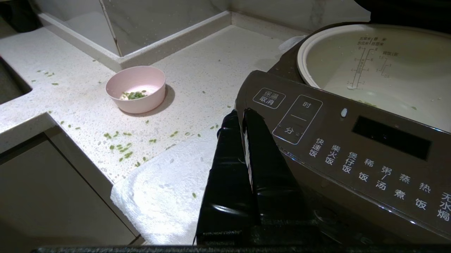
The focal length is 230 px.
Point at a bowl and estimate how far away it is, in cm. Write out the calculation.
Pixel: (141, 79)
Endpoints: (105, 89), (165, 89)
Span in pixels = 165 − 105 = 60 px
True span ≈ 11.8 cm
Distance from the camera = focal length × true span / span in pixels = 230 × 11.8 / 60 = 45.2 cm
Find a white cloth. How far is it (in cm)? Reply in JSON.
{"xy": [152, 197], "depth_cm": 32.2}
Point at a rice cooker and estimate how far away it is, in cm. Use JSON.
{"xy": [367, 147], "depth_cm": 14.1}
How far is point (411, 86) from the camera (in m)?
0.35
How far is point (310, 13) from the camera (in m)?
0.58
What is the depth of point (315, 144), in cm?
14.8
